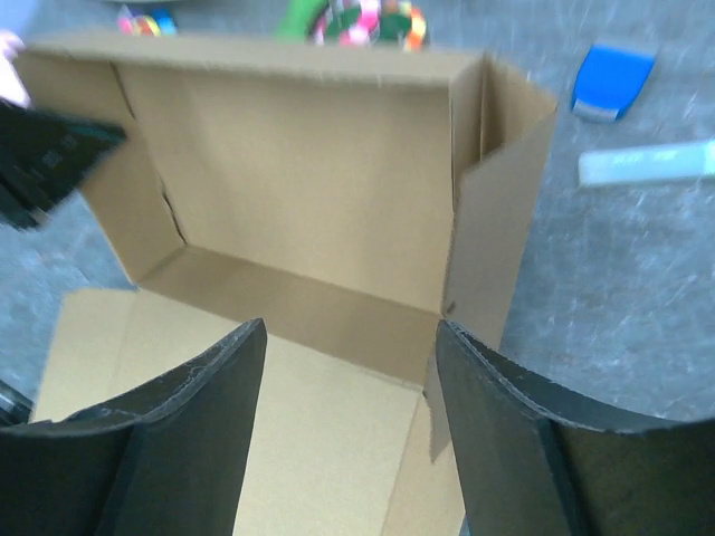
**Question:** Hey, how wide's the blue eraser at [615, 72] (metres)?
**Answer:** About 0.043 metres

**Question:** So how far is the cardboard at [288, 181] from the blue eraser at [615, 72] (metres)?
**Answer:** About 0.240 metres

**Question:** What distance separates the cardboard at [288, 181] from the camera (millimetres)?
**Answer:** About 295 millimetres

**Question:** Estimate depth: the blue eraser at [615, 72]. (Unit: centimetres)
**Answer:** About 30.2 centimetres

